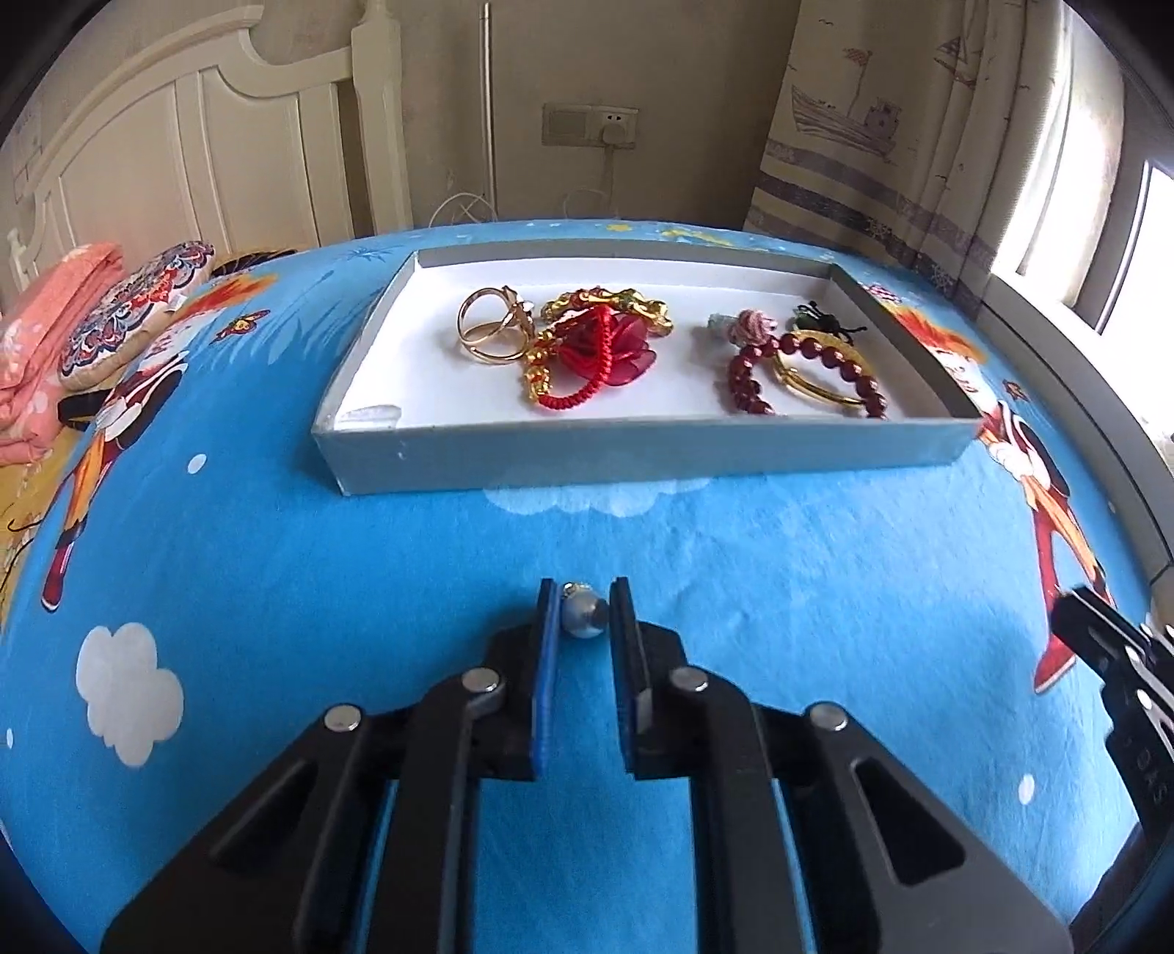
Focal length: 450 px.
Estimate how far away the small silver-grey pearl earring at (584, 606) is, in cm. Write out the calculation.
Actual span ≈ 1.6 cm
Opposite edges: (584, 584), (584, 639)
Span in pixels = 639 - 584 = 55 px
Depth = focal length · actual span / span in pixels = 450 · 1.6 / 55 = 13.1 cm
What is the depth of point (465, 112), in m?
0.611
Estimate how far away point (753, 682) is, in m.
0.120
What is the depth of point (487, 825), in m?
0.092
